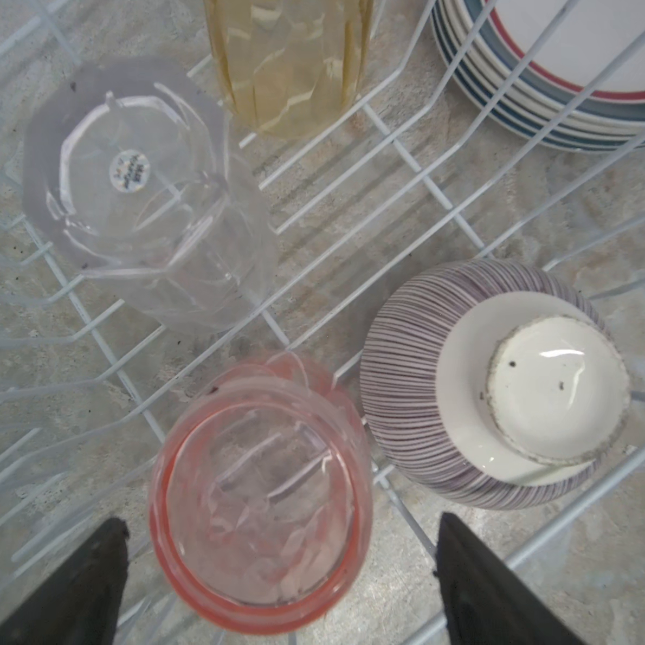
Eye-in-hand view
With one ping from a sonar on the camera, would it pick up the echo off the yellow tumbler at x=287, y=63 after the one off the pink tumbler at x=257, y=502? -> Yes.
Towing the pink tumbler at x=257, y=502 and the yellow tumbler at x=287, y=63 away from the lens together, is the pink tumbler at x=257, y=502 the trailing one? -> Yes.
